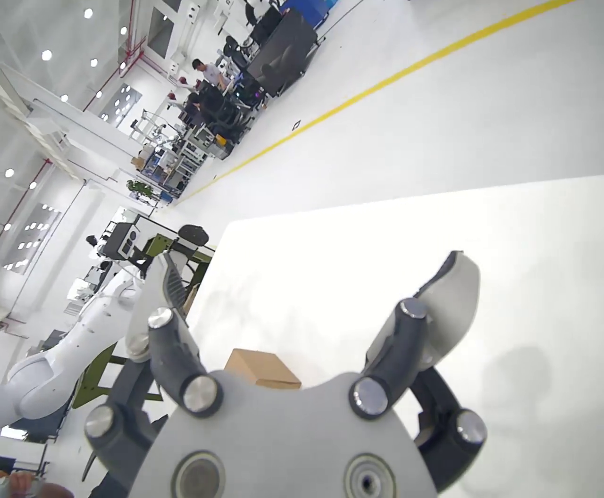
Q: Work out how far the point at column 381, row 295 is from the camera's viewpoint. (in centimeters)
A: It's roughly 29.5 centimeters from the lens.
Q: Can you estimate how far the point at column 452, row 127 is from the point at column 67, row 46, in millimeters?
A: I get 6579 millimeters.
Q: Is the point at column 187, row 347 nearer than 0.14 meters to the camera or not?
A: Yes.
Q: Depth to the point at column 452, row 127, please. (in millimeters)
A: 1048 millimeters.
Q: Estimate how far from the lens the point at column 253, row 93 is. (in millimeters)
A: About 3730 millimeters.
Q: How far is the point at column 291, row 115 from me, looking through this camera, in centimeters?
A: Estimated at 288.6 centimeters.
